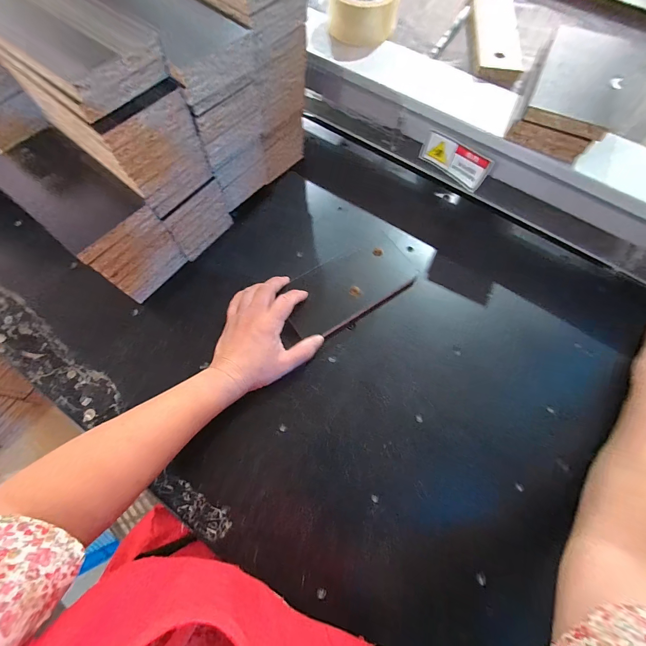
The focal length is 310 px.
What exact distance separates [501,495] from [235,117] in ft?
1.754

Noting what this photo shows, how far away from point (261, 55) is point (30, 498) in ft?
1.537

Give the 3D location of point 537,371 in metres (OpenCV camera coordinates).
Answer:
(0.285, 0.064, 0.405)

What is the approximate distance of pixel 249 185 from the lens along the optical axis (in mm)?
471

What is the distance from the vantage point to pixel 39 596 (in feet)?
0.633

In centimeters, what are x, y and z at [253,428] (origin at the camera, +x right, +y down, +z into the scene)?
(-8.3, 12.7, 36.7)

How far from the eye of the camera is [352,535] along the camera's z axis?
0.326m

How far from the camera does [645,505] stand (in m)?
0.267

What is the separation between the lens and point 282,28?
1.146ft

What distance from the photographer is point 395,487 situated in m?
0.346

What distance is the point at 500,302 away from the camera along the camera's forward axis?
0.437m

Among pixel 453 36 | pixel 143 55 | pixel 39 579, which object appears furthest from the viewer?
pixel 453 36

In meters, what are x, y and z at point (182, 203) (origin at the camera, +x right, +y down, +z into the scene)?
(-0.176, -0.150, 0.383)

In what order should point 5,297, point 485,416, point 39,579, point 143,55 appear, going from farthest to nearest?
point 5,297, point 485,416, point 143,55, point 39,579

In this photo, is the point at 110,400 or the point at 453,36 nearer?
the point at 110,400

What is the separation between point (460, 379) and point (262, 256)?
32.4 cm

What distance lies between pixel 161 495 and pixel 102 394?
0.149 meters

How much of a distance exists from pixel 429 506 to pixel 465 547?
48mm

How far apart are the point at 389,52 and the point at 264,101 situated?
0.809ft

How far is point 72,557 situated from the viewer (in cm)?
21.5

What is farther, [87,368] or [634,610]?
[87,368]

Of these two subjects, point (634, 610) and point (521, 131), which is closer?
point (634, 610)

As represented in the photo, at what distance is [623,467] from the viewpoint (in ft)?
1.011
